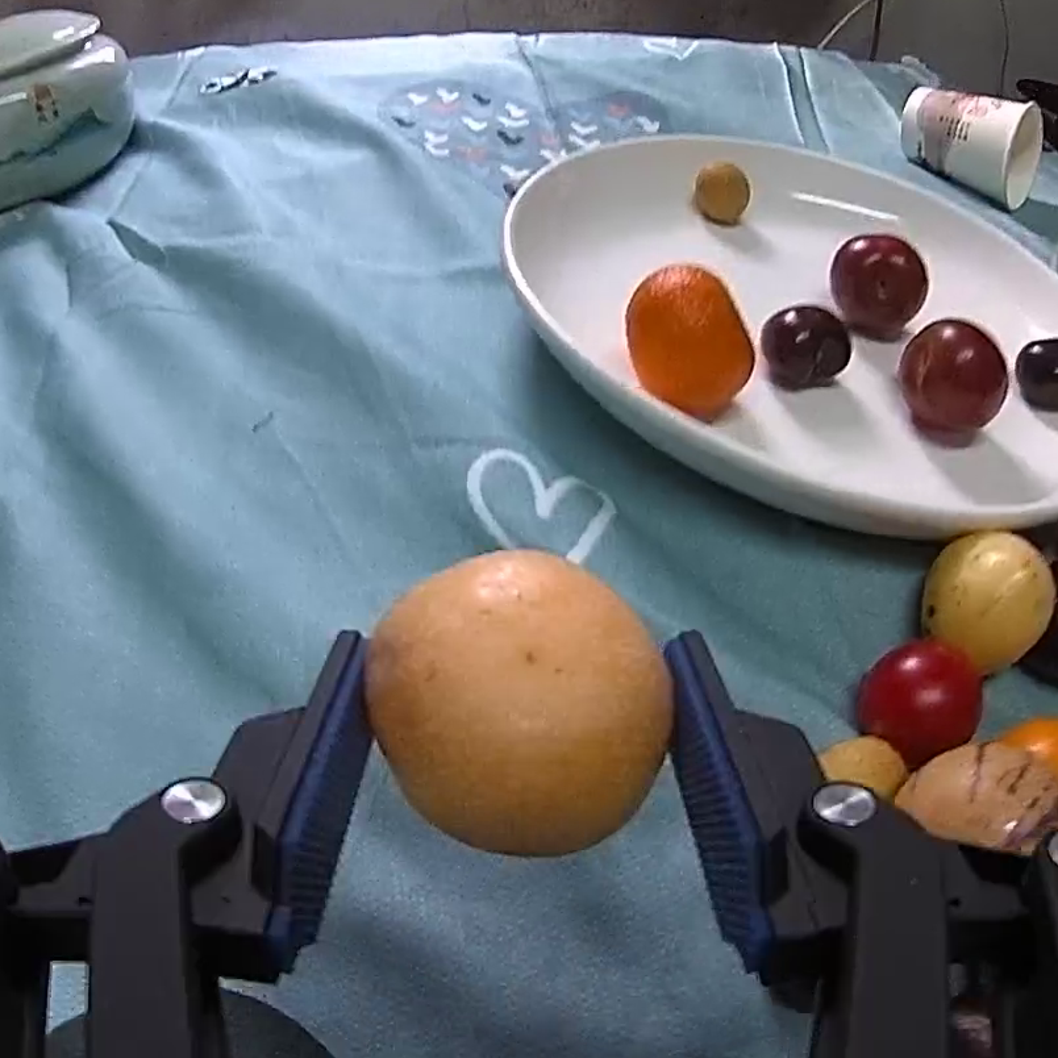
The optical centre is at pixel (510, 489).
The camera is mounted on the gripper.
Roughly where is the paper cup relative to the camera, in centimetres? Use x right, y down, z forward for the axes and give x, y, z. (28.3, -18.7, 41.8)
Estimate the camera-relative 3D coordinates of the lidded celadon jar. Units: centimetres. Axes: x right, y down, z forward. (-24.6, -16.2, 32.1)
